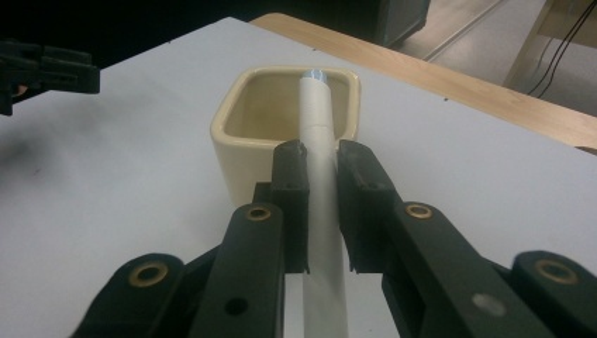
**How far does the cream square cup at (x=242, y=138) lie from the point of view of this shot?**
161 mm

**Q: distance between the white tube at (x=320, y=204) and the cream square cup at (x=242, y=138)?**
81 mm

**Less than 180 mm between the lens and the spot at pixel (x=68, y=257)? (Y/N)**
N

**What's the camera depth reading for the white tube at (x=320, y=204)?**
93 mm

